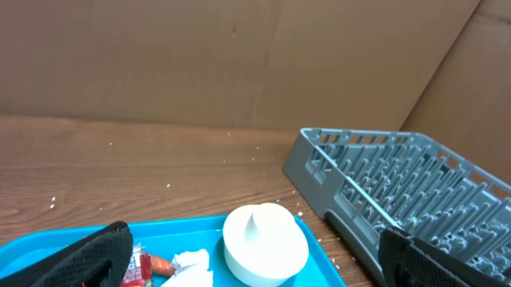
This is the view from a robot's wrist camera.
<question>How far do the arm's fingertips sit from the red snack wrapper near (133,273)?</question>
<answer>The fingertips are 25.7 cm from the red snack wrapper near (133,273).</answer>
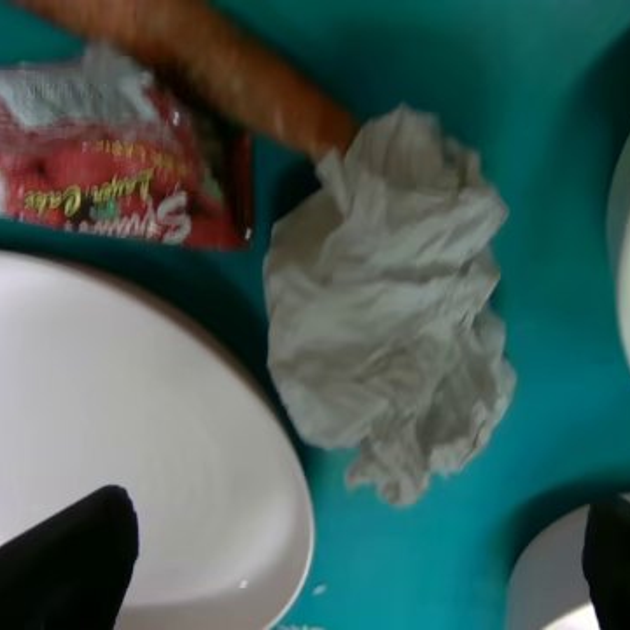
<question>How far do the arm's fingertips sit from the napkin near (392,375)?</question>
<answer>The fingertips are 5.8 cm from the napkin near (392,375).</answer>
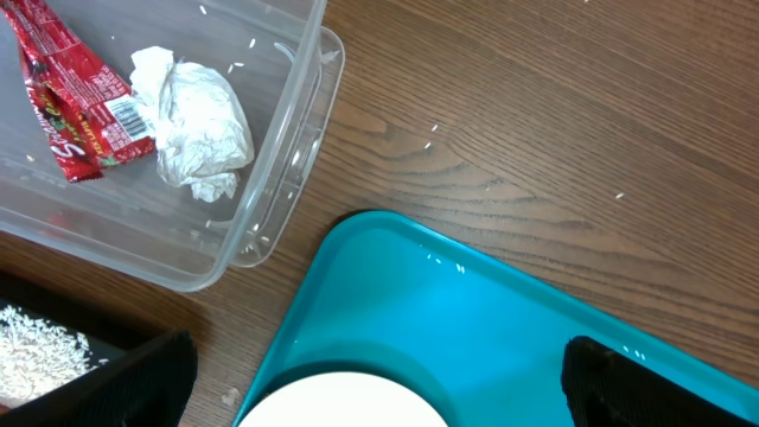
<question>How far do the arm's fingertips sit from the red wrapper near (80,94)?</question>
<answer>The fingertips are 26.1 cm from the red wrapper near (80,94).</answer>
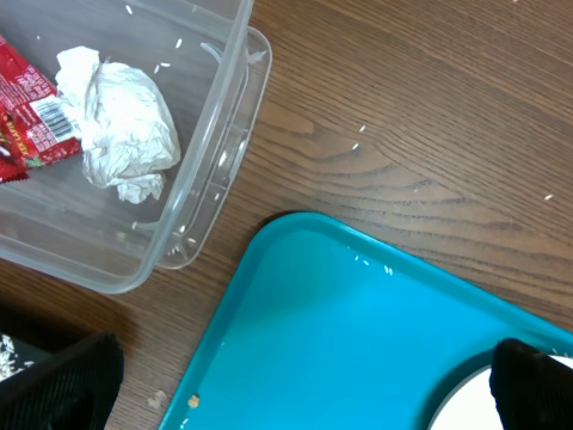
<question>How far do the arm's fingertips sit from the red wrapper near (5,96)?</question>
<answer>The fingertips are 26.0 cm from the red wrapper near (5,96).</answer>
